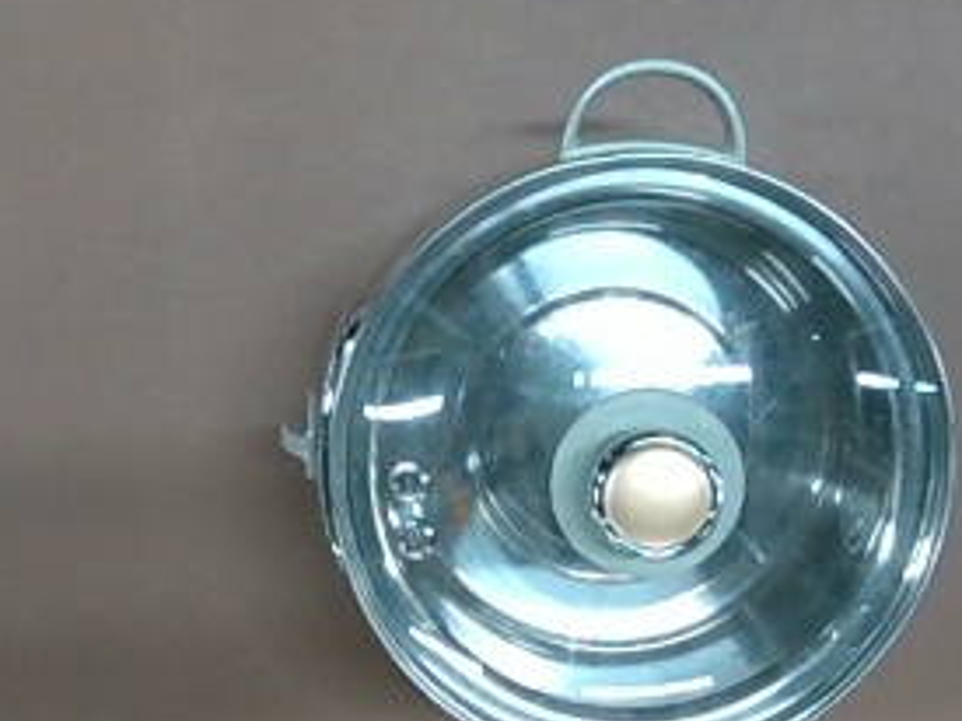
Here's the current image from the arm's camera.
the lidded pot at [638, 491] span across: 24.2 centimetres
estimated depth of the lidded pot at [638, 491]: 46.8 centimetres
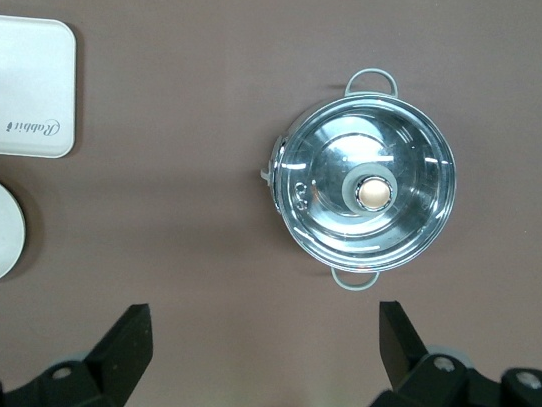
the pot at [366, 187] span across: 24.4 centimetres
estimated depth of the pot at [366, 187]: 46.7 centimetres
